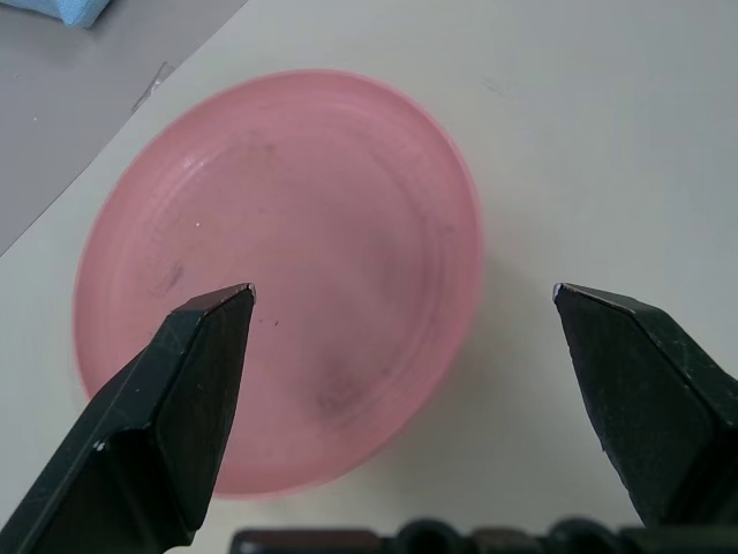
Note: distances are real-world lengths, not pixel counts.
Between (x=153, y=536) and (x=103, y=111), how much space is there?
0.33 m

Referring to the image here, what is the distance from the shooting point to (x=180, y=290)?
239mm

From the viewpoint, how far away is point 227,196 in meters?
0.25

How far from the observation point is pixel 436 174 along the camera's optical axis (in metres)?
0.21

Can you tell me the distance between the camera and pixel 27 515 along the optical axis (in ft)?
0.17

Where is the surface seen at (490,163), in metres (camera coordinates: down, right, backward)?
(-0.053, 0.056, -0.207)

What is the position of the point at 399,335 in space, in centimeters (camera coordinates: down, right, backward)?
(2.4, 1.3, -19.4)

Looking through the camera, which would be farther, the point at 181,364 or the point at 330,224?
the point at 330,224

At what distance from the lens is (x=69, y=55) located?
33.9cm

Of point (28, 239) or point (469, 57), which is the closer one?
point (469, 57)

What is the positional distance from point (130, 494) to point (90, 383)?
19.7 centimetres

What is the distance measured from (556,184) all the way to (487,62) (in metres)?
0.08

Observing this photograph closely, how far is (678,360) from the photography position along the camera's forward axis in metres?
0.07

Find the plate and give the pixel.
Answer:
[278,278]

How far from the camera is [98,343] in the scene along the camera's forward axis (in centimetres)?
23.0

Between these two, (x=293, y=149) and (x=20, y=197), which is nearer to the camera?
(x=293, y=149)

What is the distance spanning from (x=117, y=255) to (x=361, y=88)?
160 mm

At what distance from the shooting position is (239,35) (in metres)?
0.29
